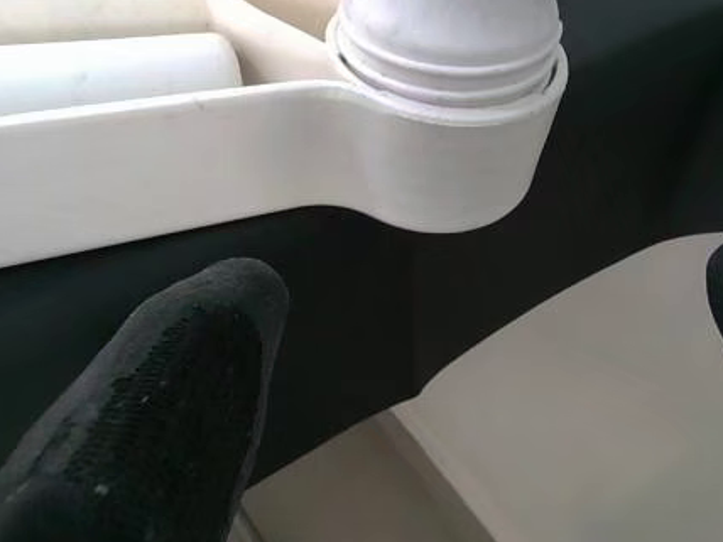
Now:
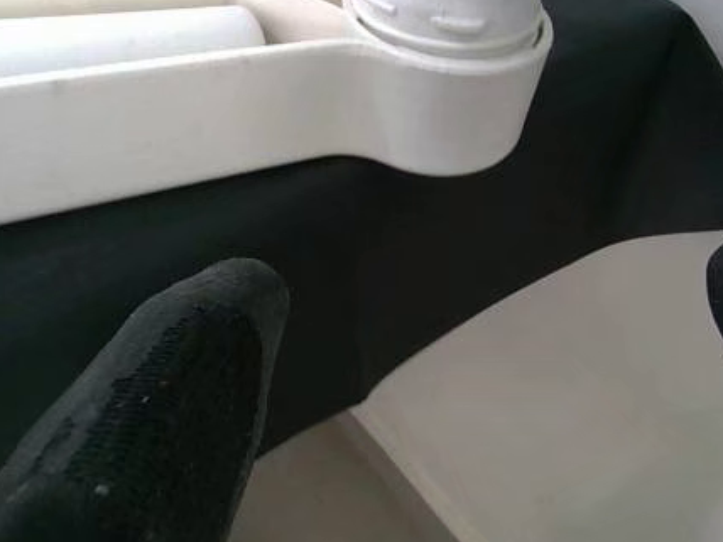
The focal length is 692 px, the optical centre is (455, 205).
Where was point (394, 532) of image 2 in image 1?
[428, 528]
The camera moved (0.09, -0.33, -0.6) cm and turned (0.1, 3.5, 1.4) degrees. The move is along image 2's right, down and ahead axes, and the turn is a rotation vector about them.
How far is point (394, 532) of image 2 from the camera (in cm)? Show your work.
In image 1: (428, 528)
Lens distortion: small
Corrected for the turn = (428, 528) rotated by (-0.1, -3.5, -1.4) degrees = (393, 532)
Shift in x = 393 - 394 = -1 px, too small to triangulate
Estimated depth: about 87.5 cm
